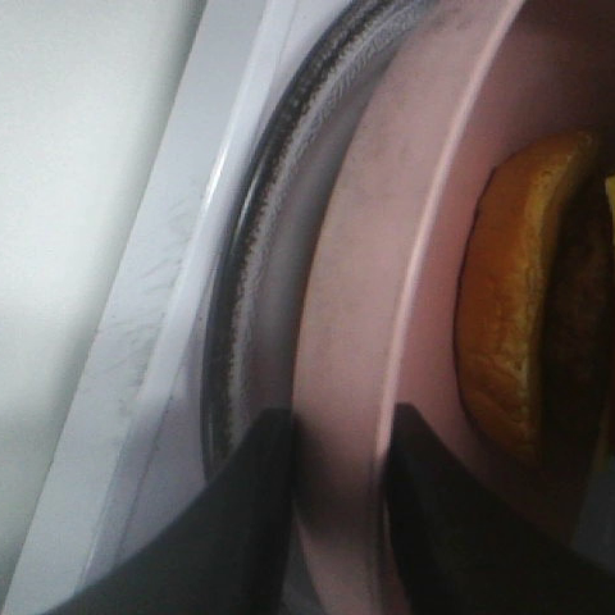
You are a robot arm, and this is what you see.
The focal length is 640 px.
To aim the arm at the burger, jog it 0.062m right and 0.013m up.
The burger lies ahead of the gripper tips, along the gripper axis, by 0.051m.
